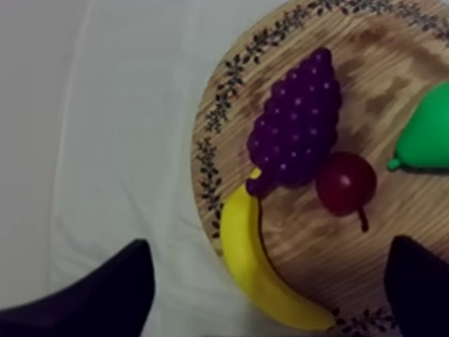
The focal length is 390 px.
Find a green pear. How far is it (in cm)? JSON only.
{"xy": [445, 141], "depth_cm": 25.7}
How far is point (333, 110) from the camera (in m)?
0.316
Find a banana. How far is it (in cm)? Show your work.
Position in the image: (280, 302)
Edges: (224, 205), (304, 329)
Apparent size = √((304 - 224)² + (329 - 205)²) = 148 px
Actual size ≈ 13.2 cm
Distance from the camera = focal length × actual size / apparent size = 390 × 13.2 / 148 = 34.8 cm
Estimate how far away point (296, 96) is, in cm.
30.9
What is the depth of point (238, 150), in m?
0.376
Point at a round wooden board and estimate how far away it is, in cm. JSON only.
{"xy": [405, 43], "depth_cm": 31.5}
